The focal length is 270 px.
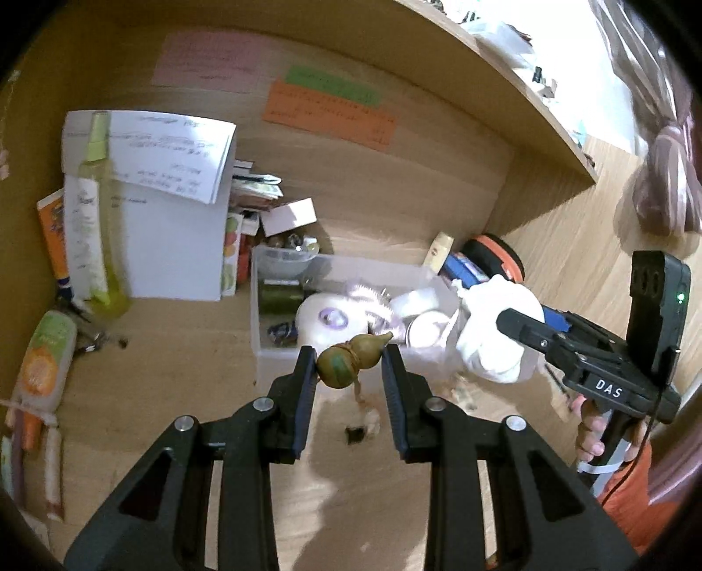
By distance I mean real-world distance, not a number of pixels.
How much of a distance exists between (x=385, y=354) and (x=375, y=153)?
1.241 ft

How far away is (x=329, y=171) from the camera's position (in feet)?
1.30

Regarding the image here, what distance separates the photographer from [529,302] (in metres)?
0.17

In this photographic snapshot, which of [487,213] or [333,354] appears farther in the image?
[487,213]

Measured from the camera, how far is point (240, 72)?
0.837ft

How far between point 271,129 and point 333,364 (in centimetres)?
34.5

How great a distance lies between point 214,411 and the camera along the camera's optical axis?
193mm

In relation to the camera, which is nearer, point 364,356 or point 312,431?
point 364,356

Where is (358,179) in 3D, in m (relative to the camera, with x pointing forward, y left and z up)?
(0.421, -0.013, 0.171)

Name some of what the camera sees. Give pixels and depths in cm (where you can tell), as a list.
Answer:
- yellow-green spray bottle (94,211)
- small olive-brown gourd charm (347,365): 11.2 cm
- tube (44,365)
- white round toy (325,321): 24.4 cm
- clear plastic box (256,316)

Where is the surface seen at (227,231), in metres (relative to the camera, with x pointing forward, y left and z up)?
(0.282, 0.140, 0.060)

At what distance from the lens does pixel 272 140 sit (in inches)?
13.17

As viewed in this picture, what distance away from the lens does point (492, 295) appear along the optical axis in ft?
0.54

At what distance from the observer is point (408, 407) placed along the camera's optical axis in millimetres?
79

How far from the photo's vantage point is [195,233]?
0.25 metres

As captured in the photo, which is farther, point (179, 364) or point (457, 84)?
point (457, 84)

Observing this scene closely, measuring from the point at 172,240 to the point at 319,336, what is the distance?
0.19 meters

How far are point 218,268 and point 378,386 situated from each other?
22.2 centimetres
